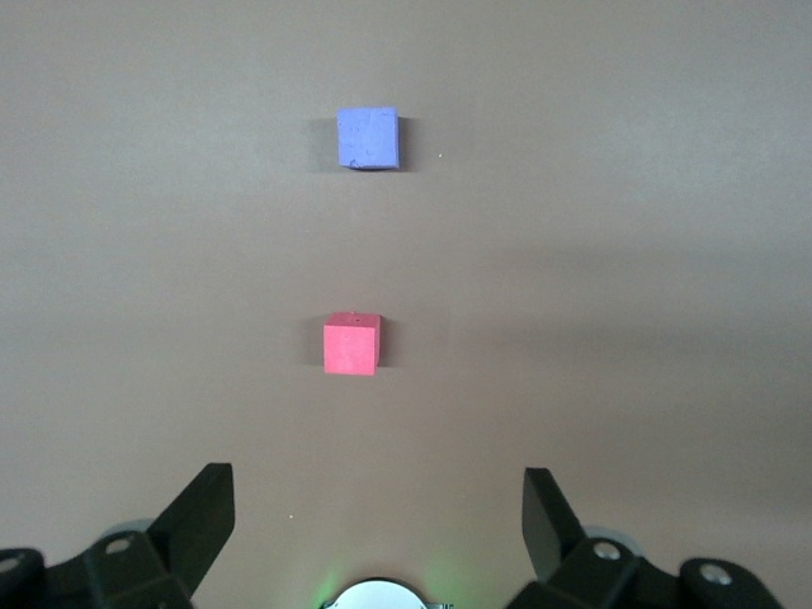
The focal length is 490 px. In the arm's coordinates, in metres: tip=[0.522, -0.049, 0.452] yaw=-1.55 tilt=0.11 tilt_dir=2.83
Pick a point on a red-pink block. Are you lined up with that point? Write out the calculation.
Red-pink block: at (353, 344)
Going straight down, the gripper lands at: (415, 288)
Error right in the image ≈ -0.071 m
Error up in the image ≈ -0.057 m
Image right, in the arm's axes = (cos(yaw), sin(yaw)) = (cos(-1.55), sin(-1.55)) = (0.021, -1.000)
Image up, in the arm's axes = (-sin(yaw), cos(yaw)) = (1.000, 0.021)
Move = error right * image right + error up * image up = -0.071 * (0.021, -1.000) + (-0.057) * (1.000, 0.021) = (-0.058, 0.070) m
New position = tip + move = (0.522, -0.049) + (-0.058, 0.070) = (0.464, 0.021) m
Distance to move = sqrt((-0.058)^2 + 0.070^2) = 0.091 m
Lined up (within 0.02 m)? 0.091 >= 0.02, so no
